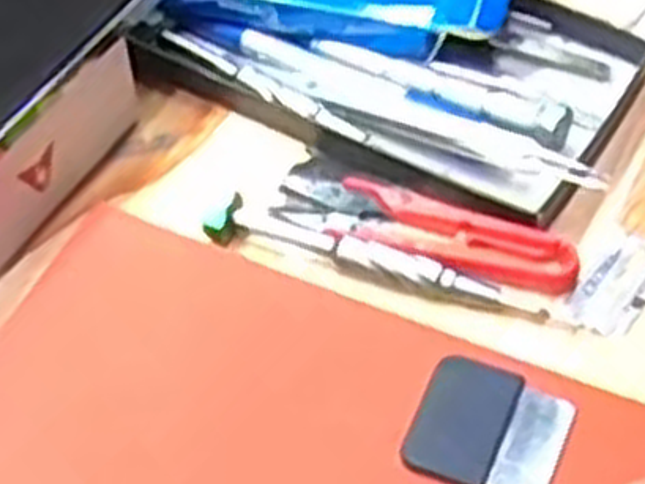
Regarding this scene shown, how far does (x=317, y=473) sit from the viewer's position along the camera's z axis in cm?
35.0

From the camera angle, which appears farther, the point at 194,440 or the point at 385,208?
the point at 385,208

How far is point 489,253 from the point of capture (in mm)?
393

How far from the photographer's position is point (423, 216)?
405 millimetres

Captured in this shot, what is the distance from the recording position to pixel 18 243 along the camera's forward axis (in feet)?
1.352

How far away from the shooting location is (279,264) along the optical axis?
39.6 centimetres

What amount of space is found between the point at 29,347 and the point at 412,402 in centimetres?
11.7

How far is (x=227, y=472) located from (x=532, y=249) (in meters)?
0.120

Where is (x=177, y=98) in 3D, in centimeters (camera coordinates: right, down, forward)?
(-5.2, -5.1, 44.8)

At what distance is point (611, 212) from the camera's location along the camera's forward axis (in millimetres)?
412

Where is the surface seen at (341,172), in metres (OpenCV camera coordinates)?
(0.006, -0.024, 0.421)

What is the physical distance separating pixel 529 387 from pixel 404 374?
1.45 inches

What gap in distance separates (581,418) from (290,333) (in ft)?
0.296

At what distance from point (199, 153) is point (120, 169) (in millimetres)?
27

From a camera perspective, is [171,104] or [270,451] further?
[171,104]

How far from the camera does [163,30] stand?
45.0 cm

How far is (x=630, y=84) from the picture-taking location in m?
0.439

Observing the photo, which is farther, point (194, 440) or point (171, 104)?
point (171, 104)

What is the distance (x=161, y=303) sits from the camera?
38.7cm

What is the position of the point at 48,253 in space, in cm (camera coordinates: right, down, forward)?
(-8.7, 0.3, 40.2)

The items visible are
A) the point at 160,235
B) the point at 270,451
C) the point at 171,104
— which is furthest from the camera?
the point at 171,104

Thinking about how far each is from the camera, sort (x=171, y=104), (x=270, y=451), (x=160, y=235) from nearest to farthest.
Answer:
1. (x=270, y=451)
2. (x=160, y=235)
3. (x=171, y=104)

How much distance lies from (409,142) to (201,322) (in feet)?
0.320
